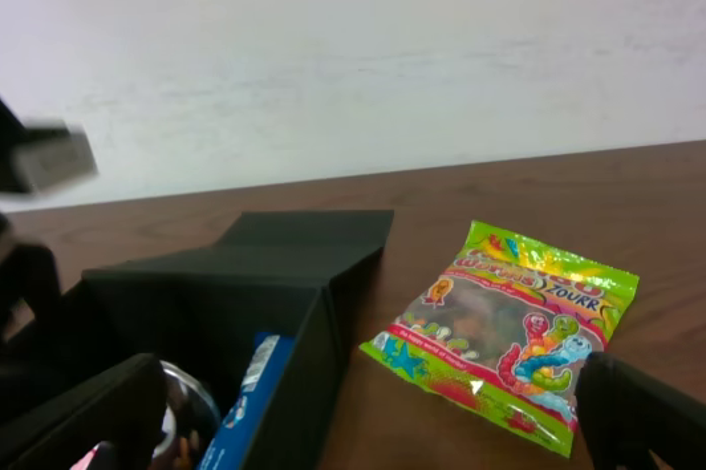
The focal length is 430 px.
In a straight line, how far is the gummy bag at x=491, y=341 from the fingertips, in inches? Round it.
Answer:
8 inches.
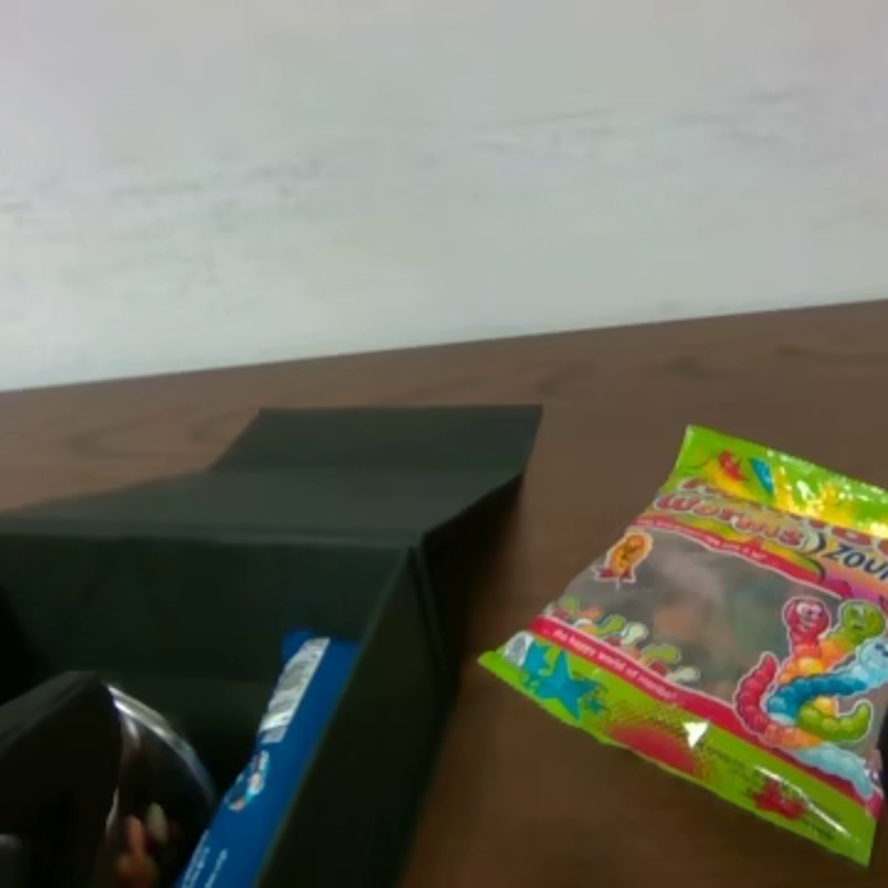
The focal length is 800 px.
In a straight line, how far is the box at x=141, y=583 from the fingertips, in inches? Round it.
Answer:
11 inches.
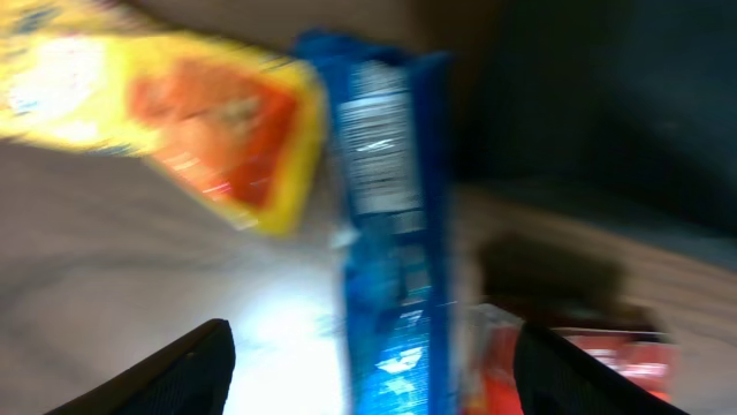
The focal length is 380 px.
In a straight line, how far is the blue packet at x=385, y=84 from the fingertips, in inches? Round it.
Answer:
3 inches.
